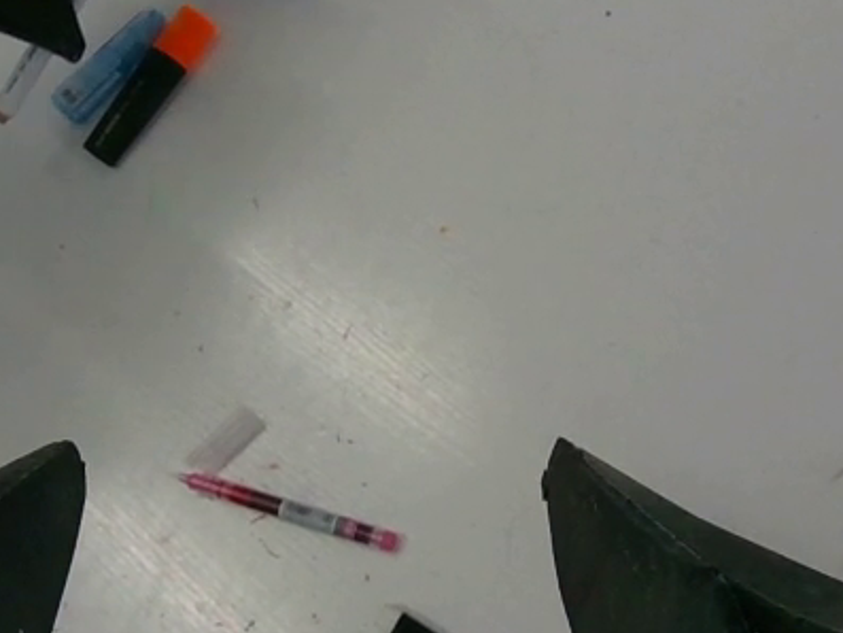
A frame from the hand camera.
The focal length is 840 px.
remaining stroke from fingertips to the white pen seen at (x=32, y=62): 34 centimeters
the red pen seen at (x=387, y=540) ahead of fingertips along the tool axis: 11 centimeters
required lateral move for the white pen seen at (x=32, y=62): left
